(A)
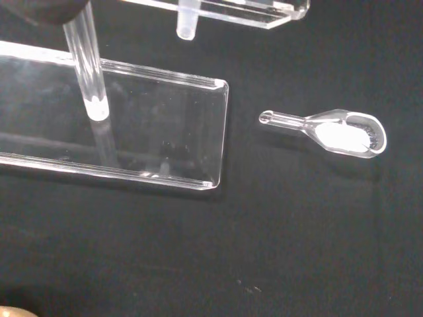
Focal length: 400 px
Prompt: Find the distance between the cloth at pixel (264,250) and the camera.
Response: 301 millimetres

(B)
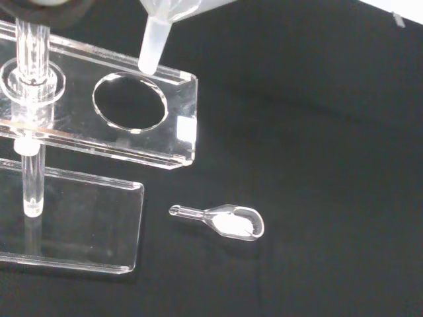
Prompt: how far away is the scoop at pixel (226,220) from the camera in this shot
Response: 438 millimetres

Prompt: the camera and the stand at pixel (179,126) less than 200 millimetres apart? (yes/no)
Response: no

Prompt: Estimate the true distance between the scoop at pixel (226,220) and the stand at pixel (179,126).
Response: 211 millimetres

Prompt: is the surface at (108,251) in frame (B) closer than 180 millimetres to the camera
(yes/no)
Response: no

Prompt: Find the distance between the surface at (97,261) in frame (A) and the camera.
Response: 280 millimetres

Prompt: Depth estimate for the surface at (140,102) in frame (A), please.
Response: 325 millimetres

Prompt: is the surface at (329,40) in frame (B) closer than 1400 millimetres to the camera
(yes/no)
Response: yes

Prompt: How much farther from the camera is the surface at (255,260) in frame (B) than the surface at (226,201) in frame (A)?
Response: 126 millimetres

